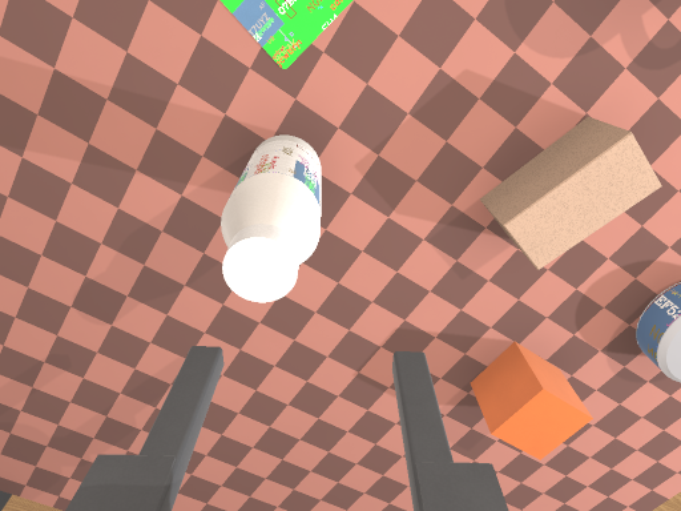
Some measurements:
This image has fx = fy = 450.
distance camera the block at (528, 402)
Maybe 33.2 centimetres.
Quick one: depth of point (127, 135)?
It's roughly 28.8 centimetres from the lens.
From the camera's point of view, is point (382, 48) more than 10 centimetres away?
Yes.
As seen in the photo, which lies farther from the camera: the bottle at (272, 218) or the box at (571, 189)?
The box is the farther one.
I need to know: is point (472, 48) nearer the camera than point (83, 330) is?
Yes.
